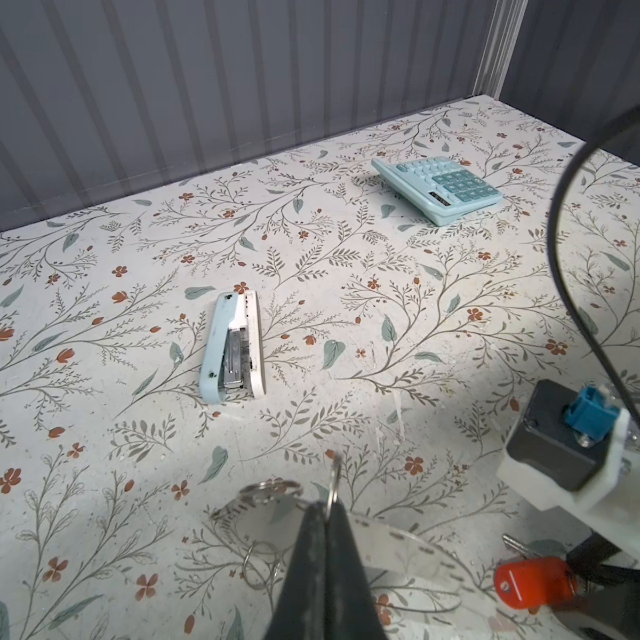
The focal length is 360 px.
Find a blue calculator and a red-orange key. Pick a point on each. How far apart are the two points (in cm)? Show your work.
Blue calculator: at (441, 188), depth ≈ 46.1 cm
Red-orange key: at (534, 583), depth ≈ 22.1 cm
Difference across the image ≈ 31.0 cm
Depth difference = 46.1 - 22.1 = 24.0 cm
Distance = √(difference across the image² + depth difference²) = √(31.0² + 24.0²) = 39.2 cm
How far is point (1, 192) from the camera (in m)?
0.458
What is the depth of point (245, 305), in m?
0.334
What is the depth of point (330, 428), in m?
0.290
